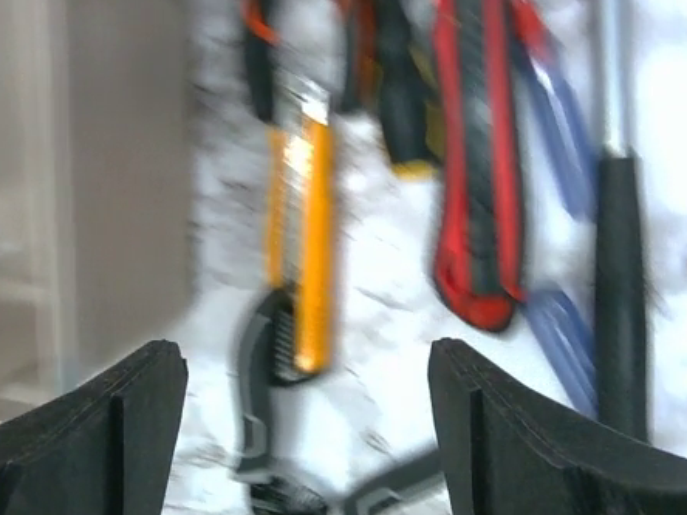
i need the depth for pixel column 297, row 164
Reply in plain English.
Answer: From the viewpoint of this photo, pixel column 297, row 164 is 0.267 m away.
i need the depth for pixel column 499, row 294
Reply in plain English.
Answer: From the viewpoint of this photo, pixel column 499, row 294 is 0.243 m away.
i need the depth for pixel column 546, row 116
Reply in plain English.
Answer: From the viewpoint of this photo, pixel column 546, row 116 is 0.236 m away.
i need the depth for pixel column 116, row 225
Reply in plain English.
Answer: From the viewpoint of this photo, pixel column 116, row 225 is 0.231 m away.
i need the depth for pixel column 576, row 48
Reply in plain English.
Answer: From the viewpoint of this photo, pixel column 576, row 48 is 0.237 m away.
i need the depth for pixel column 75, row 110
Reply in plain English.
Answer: From the viewpoint of this photo, pixel column 75, row 110 is 0.200 m away.
